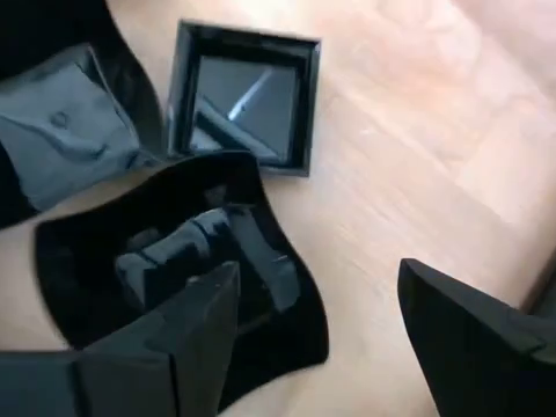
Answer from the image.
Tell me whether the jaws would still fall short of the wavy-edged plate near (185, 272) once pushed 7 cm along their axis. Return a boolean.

false

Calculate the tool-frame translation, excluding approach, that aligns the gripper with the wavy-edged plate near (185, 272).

5.1 cm to the left, 2.6 cm down

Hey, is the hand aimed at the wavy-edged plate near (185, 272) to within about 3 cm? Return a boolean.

false

